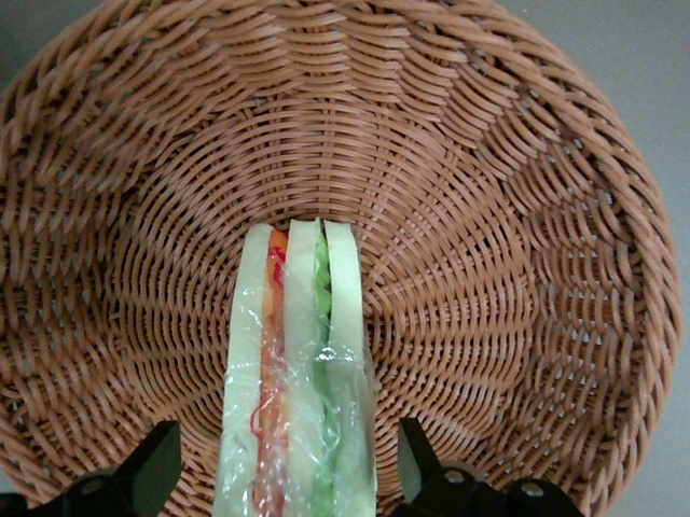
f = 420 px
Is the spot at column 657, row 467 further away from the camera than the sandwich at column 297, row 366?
Yes.
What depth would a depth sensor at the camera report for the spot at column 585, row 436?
18.4 cm.
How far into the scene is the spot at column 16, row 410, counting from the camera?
18.5 cm.
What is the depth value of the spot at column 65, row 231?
18.4 cm.
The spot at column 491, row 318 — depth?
20.3 cm.
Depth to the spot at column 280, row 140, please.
19.1 cm.
